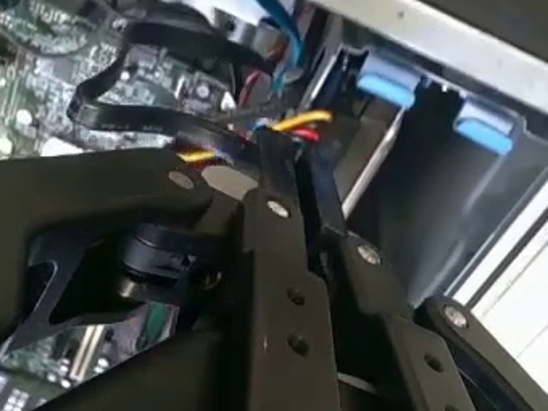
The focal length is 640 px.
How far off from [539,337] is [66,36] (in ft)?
1.14

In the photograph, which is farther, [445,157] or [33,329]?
[445,157]

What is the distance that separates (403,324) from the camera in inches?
3.89

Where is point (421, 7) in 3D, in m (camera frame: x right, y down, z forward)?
(0.036, -0.048, 0.154)

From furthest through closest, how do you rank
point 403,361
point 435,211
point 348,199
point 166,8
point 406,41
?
point 166,8 → point 435,211 → point 348,199 → point 406,41 → point 403,361

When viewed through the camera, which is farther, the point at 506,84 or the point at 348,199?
the point at 348,199

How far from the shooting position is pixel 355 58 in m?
0.18

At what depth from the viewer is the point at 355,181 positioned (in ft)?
0.67

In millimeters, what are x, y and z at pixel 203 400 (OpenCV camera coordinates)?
(-9, 24, 78)

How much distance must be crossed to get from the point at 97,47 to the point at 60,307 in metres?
0.26

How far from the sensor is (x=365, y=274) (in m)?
0.12

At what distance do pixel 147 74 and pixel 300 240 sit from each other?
9.72 inches

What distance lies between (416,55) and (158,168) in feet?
0.32

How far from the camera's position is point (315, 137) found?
0.621 ft

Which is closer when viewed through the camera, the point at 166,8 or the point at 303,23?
the point at 303,23

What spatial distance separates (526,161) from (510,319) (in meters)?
0.25

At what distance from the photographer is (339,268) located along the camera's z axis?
0.389ft

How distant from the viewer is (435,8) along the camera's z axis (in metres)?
0.15

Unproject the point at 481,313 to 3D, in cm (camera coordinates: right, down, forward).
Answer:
(13.6, 7.1, 42.1)

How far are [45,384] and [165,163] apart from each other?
1.379 feet

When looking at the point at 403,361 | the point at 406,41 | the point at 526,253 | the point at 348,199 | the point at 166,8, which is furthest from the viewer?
the point at 526,253

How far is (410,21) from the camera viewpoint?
0.16 meters

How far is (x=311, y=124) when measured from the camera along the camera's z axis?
0.19 m
